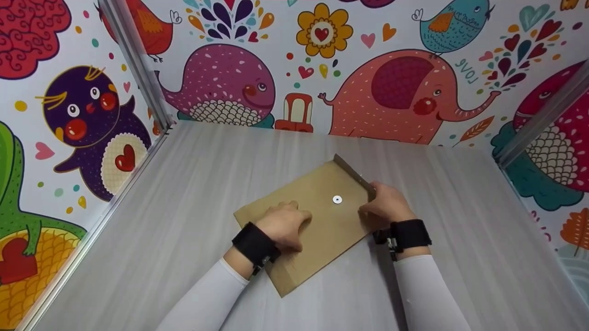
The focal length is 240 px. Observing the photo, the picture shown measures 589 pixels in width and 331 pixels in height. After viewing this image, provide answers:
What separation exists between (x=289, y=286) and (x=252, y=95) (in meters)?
0.560

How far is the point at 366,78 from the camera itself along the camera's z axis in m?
0.696

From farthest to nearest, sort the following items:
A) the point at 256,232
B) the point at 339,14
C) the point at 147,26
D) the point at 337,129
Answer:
1. the point at 337,129
2. the point at 147,26
3. the point at 339,14
4. the point at 256,232

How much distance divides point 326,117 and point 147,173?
0.578 metres

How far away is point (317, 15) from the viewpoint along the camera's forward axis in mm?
591

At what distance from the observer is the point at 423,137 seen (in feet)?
2.715

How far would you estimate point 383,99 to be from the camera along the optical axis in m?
0.739

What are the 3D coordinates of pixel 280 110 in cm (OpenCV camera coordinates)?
(-4.7, -17.0, 80.0)

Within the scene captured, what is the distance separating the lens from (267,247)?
456 mm

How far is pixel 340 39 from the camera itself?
626 millimetres

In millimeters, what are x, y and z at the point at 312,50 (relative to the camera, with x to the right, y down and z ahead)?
(47, -301, 653)

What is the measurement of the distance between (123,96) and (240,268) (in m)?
0.610

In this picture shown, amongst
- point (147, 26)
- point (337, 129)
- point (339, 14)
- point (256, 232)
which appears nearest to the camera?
point (256, 232)

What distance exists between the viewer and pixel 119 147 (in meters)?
0.697

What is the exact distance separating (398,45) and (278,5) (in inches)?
12.62

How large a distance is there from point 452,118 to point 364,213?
0.435 meters

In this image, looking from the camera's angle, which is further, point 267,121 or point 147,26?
point 267,121

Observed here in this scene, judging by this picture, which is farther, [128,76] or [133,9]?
[128,76]

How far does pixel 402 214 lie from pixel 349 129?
1.293ft

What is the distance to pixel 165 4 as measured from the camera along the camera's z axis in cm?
60.6

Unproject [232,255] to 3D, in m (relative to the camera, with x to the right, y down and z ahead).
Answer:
(-0.115, 0.173, 0.442)

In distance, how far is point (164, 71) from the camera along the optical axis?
74.3 cm

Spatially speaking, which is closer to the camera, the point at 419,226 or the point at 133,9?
the point at 419,226
